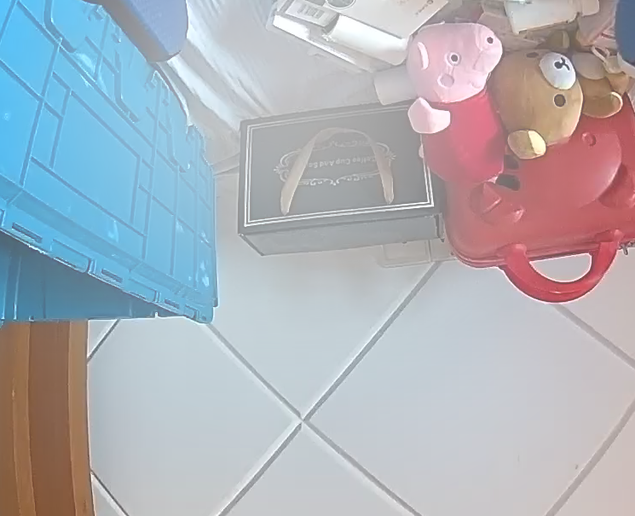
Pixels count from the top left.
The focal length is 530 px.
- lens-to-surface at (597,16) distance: 48 centimetres
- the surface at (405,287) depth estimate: 89 centimetres
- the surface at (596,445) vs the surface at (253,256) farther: the surface at (253,256)
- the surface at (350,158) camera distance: 70 centimetres
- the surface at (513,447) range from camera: 77 centimetres
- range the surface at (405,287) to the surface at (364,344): 12 centimetres
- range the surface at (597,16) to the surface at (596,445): 66 centimetres
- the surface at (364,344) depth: 88 centimetres
